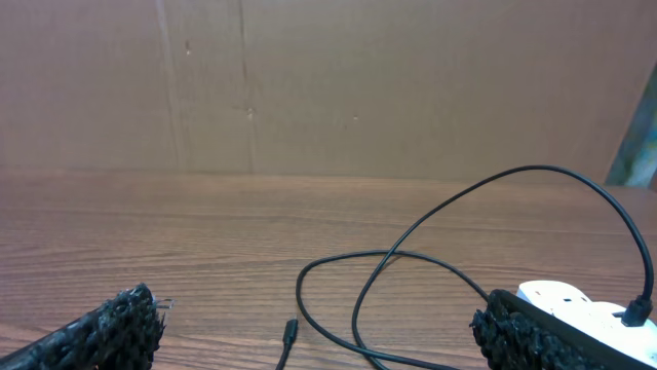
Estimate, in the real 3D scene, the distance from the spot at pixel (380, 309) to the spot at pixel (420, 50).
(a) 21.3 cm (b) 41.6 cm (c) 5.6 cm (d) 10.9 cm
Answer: b
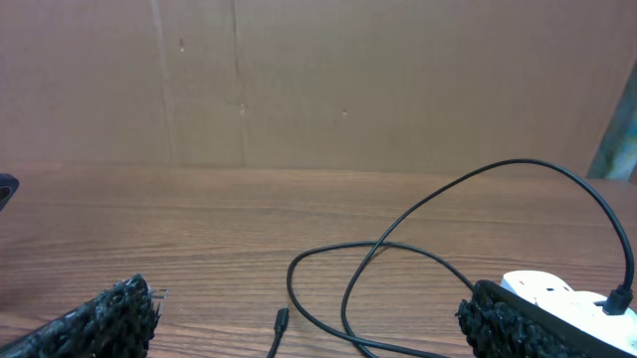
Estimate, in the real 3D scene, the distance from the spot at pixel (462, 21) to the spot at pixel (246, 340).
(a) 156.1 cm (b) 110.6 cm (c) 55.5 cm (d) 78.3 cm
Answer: c
